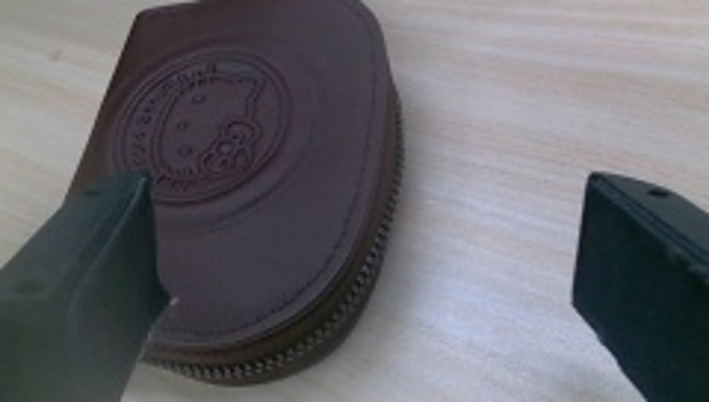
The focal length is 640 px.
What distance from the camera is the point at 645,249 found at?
0.280ft

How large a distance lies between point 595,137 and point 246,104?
0.088m

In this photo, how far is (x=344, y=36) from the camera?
16.9 cm

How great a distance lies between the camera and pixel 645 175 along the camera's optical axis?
15.6 centimetres

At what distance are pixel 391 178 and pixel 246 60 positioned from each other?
5.2cm

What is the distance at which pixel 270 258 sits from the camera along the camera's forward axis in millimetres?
141

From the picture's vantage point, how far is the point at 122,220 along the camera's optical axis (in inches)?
3.22

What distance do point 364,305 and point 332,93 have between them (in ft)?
0.173

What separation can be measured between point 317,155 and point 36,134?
128mm

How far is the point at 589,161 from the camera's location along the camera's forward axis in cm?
16.2

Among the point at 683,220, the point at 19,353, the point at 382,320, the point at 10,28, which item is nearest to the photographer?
the point at 19,353

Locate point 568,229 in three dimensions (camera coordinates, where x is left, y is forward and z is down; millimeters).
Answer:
(-50, 155, 6)

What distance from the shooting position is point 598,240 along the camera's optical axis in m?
0.098

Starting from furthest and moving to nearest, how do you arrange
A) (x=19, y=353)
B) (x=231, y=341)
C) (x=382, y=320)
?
1. (x=382, y=320)
2. (x=231, y=341)
3. (x=19, y=353)

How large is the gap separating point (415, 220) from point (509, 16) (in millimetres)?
71

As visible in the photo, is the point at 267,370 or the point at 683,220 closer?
the point at 683,220

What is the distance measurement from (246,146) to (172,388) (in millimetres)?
63

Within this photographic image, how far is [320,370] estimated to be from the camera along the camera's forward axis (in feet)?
0.500

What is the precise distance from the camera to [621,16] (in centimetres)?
18.0

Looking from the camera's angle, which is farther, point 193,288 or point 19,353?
point 193,288

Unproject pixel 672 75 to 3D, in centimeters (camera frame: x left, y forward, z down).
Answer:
(-8.0, 16.7, -3.2)

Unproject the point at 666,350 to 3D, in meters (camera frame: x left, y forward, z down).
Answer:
(-0.039, 0.084, 0.018)

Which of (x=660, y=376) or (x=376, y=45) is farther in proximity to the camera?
(x=376, y=45)
